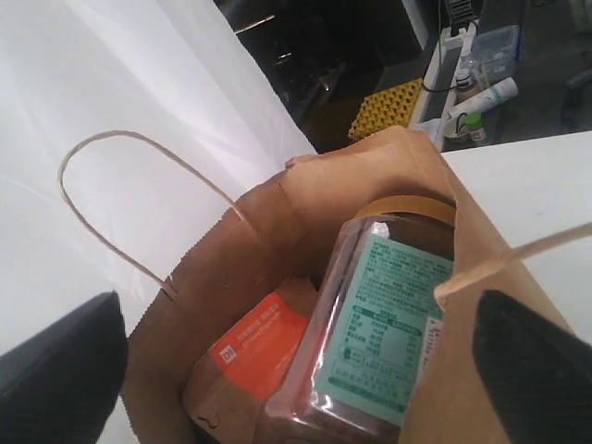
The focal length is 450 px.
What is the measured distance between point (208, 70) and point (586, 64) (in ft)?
5.105

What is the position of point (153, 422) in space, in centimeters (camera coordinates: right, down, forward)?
(-6.8, 10.5, 22.0)

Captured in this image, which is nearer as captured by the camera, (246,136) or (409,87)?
(246,136)

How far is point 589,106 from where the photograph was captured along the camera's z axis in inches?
59.95

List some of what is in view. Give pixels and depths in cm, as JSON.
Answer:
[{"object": "bag", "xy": [231, 267], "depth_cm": 31.1}, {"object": "brown orange-labelled pouch", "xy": [264, 347], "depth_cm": 30.8}, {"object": "teal label", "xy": [379, 324], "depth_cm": 20.5}]

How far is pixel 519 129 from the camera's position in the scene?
1618 mm

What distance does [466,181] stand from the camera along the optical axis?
595 millimetres

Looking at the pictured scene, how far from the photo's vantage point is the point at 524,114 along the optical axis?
1659 millimetres

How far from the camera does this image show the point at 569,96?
1605 millimetres

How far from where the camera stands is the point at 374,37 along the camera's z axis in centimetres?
236.1

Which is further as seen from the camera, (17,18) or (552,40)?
(552,40)

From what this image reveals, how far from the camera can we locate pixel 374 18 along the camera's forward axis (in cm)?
227.7

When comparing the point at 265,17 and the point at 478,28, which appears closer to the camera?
the point at 478,28

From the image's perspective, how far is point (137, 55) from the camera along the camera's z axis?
61.7cm

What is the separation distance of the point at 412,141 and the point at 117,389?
0.208 meters

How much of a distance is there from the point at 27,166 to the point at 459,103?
63.88 inches

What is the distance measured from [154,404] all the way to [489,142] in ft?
5.150

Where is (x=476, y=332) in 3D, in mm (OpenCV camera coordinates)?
(47, 34, 118)
